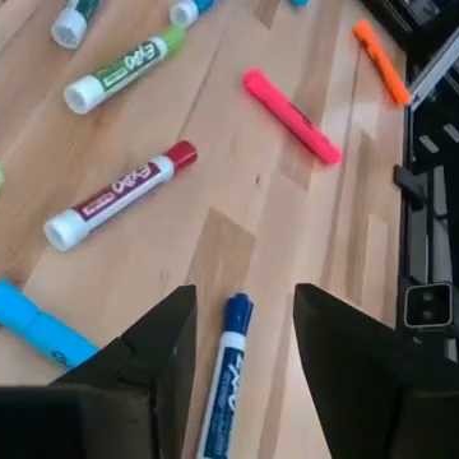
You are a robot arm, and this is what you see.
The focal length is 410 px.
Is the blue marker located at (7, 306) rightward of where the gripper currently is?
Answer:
No.
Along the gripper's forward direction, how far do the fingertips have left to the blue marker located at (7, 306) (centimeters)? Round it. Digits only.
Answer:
7
